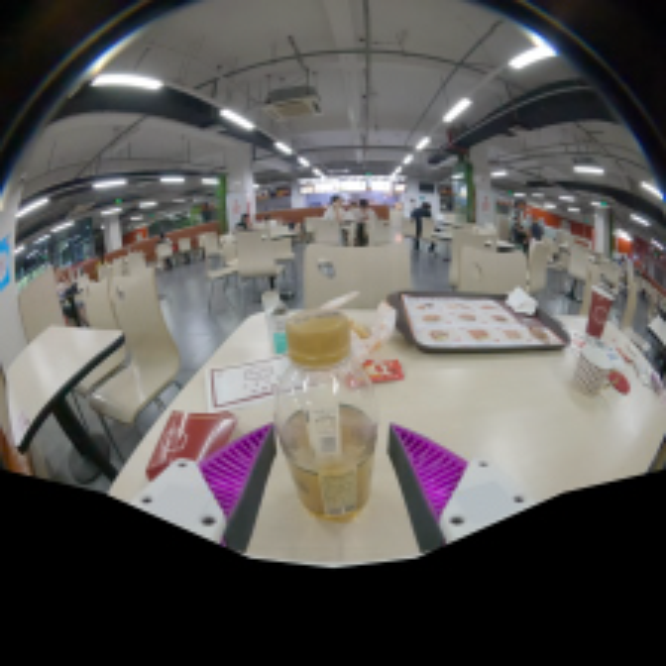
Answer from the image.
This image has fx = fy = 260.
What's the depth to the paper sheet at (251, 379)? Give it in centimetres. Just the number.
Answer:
37.9
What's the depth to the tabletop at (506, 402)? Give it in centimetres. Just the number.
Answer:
29.2
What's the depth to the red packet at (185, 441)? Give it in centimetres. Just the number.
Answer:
22.7
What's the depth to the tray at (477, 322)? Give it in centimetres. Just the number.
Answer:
50.4
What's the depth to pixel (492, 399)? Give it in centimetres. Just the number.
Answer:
30.2
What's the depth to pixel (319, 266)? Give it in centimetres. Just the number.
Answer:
80.4
